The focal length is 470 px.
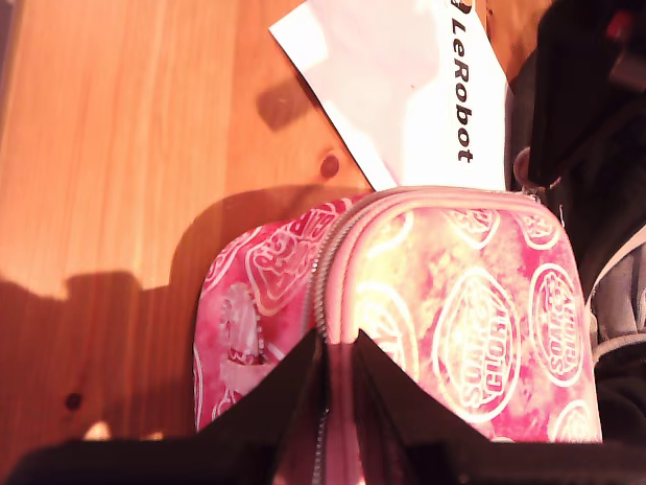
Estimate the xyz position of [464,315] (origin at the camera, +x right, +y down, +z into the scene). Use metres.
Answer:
(0.050, 0.025, 0.164)

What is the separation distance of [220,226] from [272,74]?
0.086 meters

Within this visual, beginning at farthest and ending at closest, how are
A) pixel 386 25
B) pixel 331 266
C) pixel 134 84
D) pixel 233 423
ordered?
pixel 386 25, pixel 134 84, pixel 331 266, pixel 233 423

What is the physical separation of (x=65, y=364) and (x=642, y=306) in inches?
17.78

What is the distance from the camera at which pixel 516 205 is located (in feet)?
0.659

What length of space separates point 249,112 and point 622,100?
0.161 metres

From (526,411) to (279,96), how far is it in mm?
184

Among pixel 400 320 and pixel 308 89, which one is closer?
pixel 400 320

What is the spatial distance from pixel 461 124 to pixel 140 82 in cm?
24.3

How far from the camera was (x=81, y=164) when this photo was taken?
0.593 feet

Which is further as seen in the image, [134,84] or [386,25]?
[386,25]

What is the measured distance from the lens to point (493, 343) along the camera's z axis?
0.172 metres

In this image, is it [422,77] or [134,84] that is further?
[422,77]

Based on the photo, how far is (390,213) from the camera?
0.146 m

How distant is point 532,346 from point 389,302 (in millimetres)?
80

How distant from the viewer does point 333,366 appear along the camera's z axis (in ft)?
0.372

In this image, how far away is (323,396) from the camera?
11.0 centimetres

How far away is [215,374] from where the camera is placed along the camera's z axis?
176 mm

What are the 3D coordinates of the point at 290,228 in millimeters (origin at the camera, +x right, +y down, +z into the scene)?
(-12, -5, 173)

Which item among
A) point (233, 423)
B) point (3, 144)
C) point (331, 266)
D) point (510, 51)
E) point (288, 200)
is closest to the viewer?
point (233, 423)

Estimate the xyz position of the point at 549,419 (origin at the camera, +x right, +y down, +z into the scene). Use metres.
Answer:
(0.089, 0.070, 0.186)

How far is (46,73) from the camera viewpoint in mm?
176

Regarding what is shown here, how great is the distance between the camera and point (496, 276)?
181mm
